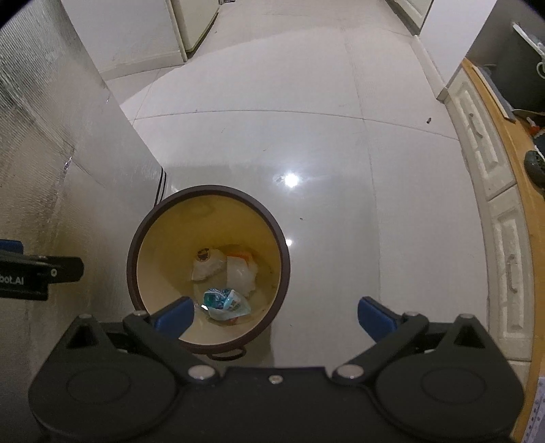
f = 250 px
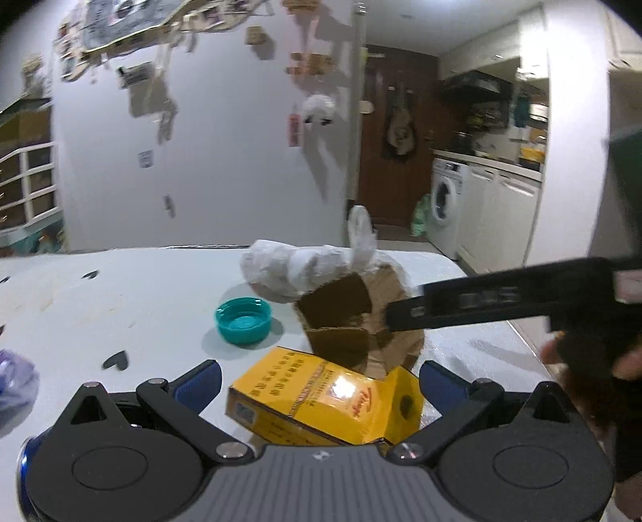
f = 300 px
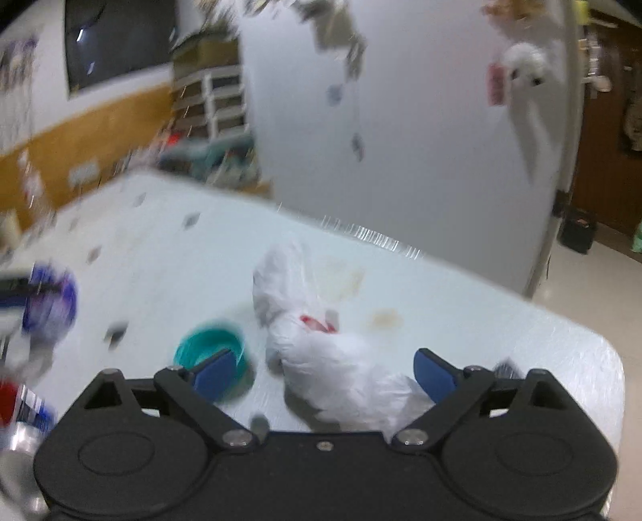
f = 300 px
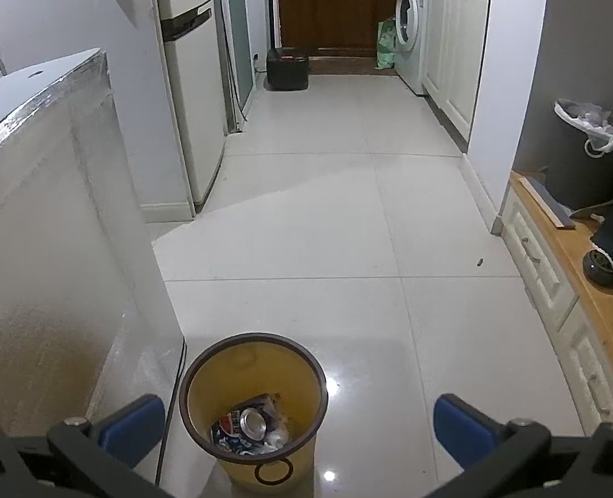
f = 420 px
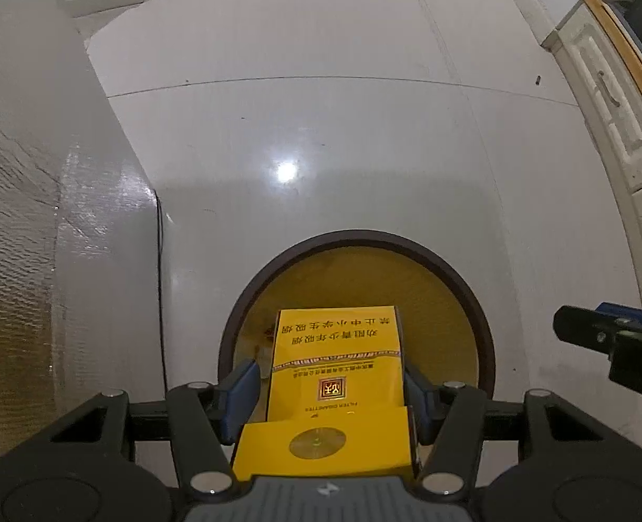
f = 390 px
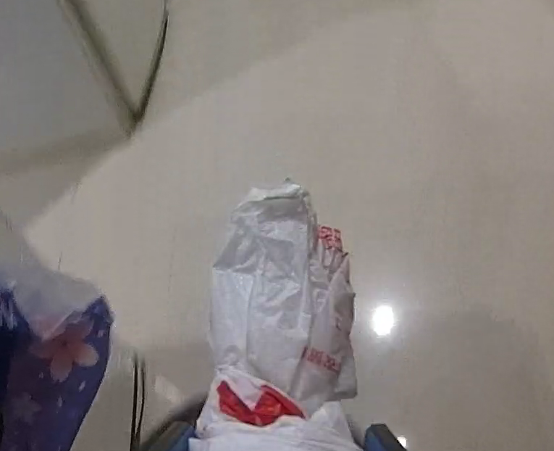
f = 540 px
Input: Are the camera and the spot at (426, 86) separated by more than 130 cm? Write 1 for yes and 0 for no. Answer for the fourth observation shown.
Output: 1
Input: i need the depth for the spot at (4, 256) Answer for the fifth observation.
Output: Around 14.8 cm
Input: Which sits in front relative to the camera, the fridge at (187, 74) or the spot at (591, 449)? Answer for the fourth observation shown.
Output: The spot at (591, 449)
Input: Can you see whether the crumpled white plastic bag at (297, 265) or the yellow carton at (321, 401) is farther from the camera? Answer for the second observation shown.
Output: The crumpled white plastic bag
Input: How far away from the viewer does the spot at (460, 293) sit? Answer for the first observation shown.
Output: Around 59.9 cm
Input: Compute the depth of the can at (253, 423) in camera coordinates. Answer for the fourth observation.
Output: Around 73.8 cm
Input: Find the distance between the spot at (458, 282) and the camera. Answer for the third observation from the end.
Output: Around 120.1 cm
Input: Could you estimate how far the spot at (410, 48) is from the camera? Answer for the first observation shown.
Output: Around 91.3 cm
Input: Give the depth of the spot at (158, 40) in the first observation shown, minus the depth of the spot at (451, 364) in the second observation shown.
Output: 46.3 cm
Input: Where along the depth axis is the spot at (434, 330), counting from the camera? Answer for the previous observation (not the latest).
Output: Around 40.9 cm
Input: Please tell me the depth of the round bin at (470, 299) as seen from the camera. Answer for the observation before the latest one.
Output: Around 34.6 cm
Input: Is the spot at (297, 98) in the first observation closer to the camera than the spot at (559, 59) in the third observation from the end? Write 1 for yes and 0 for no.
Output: 1
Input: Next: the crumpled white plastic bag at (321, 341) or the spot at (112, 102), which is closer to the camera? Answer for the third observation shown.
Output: The crumpled white plastic bag at (321, 341)
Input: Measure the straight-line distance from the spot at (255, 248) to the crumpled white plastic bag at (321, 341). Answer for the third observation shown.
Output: Around 21.0 cm
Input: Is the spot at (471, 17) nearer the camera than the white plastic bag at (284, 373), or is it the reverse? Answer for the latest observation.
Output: The white plastic bag at (284, 373)
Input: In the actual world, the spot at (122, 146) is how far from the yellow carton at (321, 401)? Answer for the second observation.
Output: Around 110.1 cm
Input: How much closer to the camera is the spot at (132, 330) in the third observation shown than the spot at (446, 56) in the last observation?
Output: 90.6 cm
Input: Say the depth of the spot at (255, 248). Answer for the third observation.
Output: Around 31.5 cm
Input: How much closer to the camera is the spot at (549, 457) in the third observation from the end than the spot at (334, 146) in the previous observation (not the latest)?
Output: 59.8 cm
